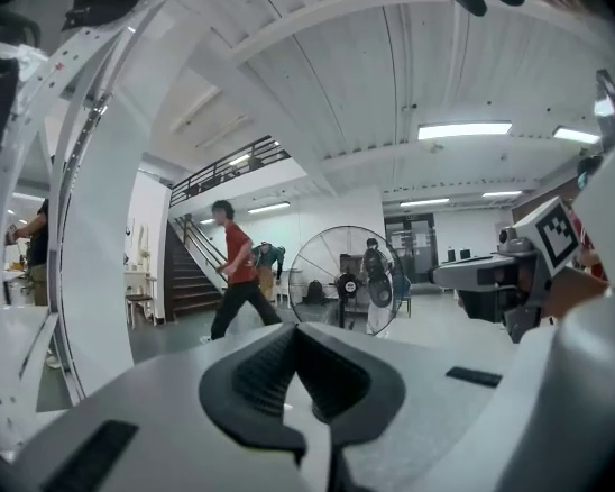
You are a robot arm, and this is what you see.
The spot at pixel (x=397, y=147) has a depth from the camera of 2.16 metres.
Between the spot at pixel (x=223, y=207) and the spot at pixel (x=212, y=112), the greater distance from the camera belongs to the spot at pixel (x=212, y=112).
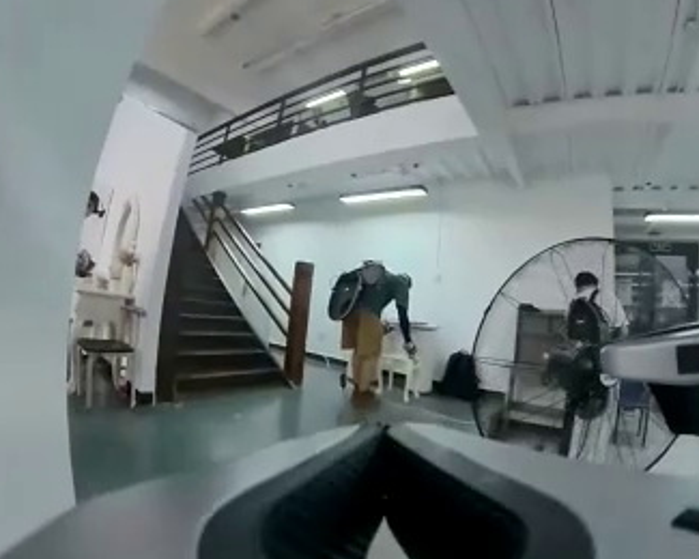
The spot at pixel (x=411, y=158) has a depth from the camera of 3.04 metres.
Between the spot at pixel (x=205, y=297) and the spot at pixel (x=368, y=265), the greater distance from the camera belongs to the spot at pixel (x=205, y=297).
